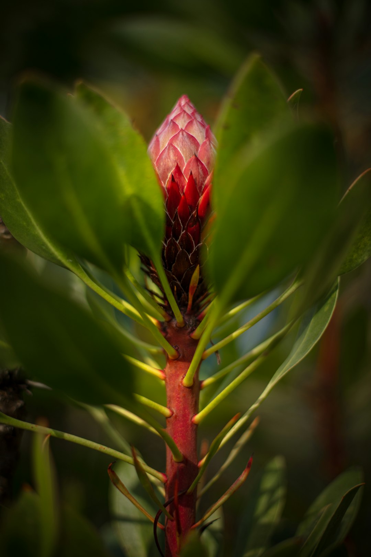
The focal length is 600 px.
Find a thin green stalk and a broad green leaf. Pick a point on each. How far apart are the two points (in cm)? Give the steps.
Thin green stalk: pixel (252, 320), depth ≈ 28.0 cm
Broad green leaf: pixel (67, 175), depth ≈ 21.4 cm
Difference in the image plane ≈ 9.2 cm
Depth difference = 28.0 − 21.4 = 6.6 cm
Total distance = √(difference in the image plane² + depth difference²) = √(9.2² + 6.6²) = 11.3 cm
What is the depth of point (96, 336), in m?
0.222
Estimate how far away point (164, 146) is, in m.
0.281
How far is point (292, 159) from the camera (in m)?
0.201
